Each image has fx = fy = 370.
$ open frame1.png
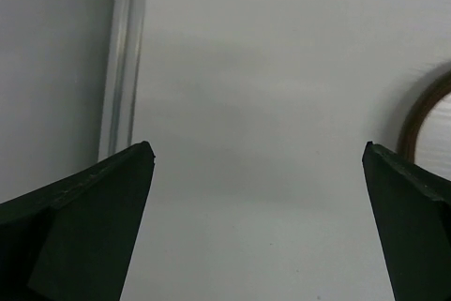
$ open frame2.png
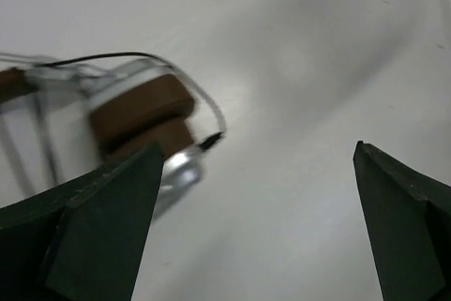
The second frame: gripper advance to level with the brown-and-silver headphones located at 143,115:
0.058m
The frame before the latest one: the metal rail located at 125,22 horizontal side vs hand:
left
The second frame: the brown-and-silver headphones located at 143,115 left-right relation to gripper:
left
